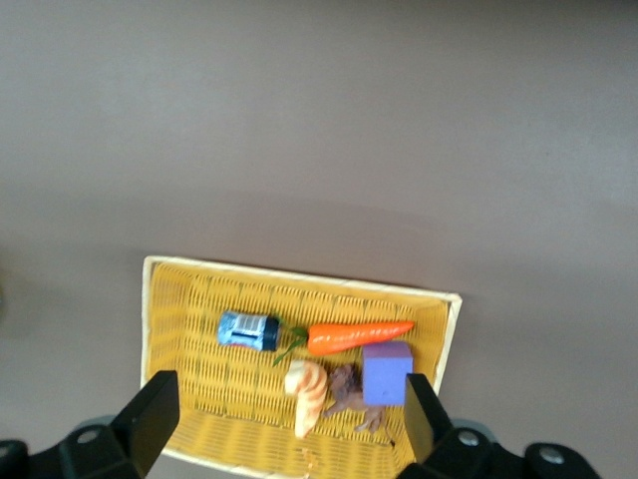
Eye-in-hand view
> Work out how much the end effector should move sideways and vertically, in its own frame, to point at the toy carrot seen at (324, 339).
1.8cm right; 10.6cm down
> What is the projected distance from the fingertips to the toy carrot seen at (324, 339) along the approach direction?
32.4cm
